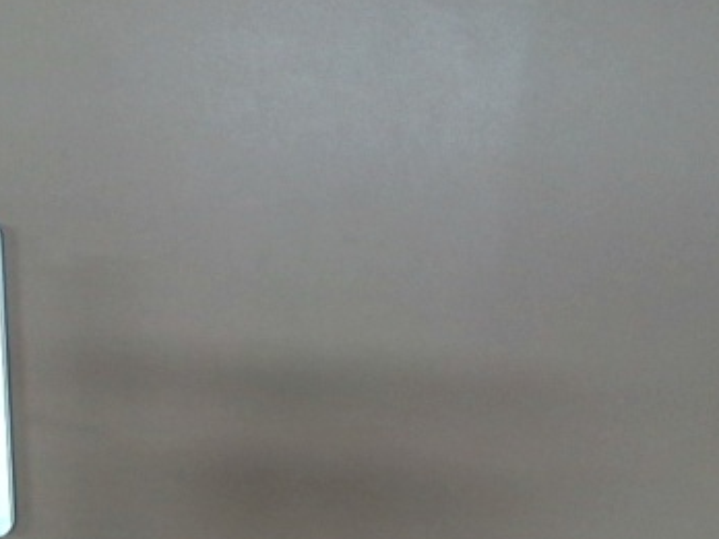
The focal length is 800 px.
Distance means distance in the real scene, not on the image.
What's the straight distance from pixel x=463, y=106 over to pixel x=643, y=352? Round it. The vector from pixel x=463, y=106 to pixel x=643, y=352 has a length of 0.21 m.
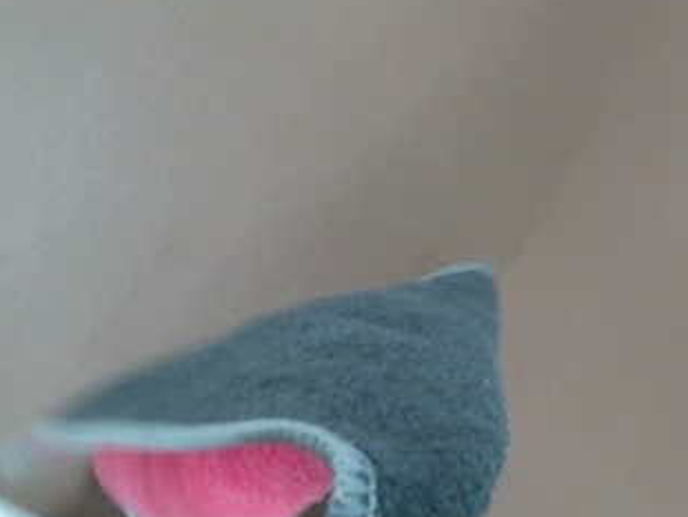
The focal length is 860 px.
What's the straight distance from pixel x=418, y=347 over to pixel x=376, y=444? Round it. The vector from pixel x=418, y=347 to pixel x=376, y=444 has a length of 0.04 m.
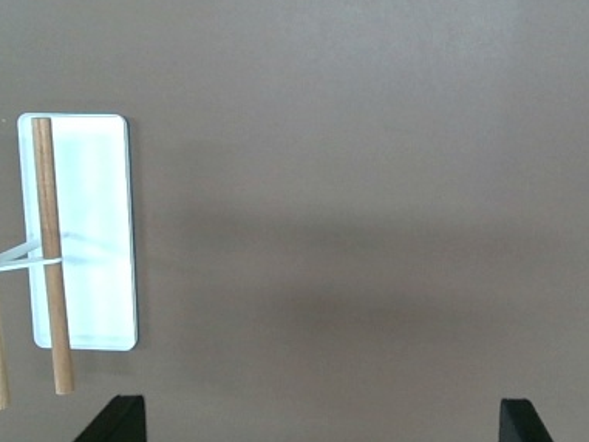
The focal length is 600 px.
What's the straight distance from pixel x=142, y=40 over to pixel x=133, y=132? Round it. The vector from pixel x=142, y=40 to pixel x=133, y=132 has a length of 0.09 m.
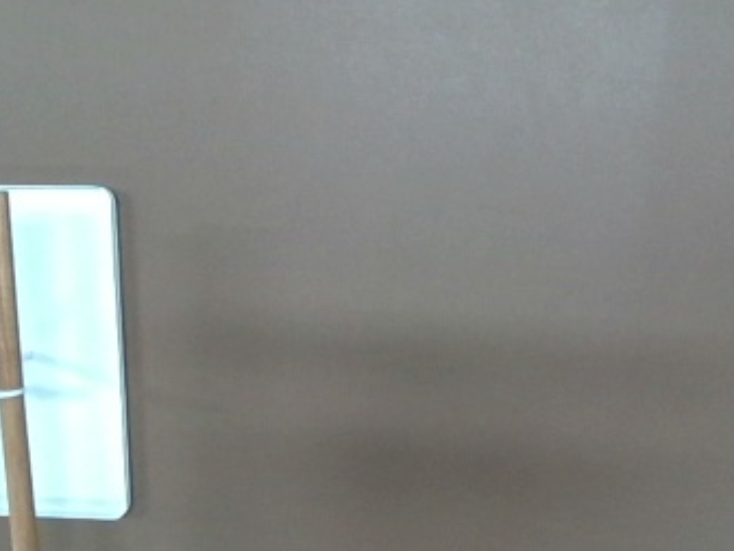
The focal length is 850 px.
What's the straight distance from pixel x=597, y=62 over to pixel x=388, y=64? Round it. The vector from pixel x=597, y=62 to pixel x=388, y=64 has a length of 0.13 m.
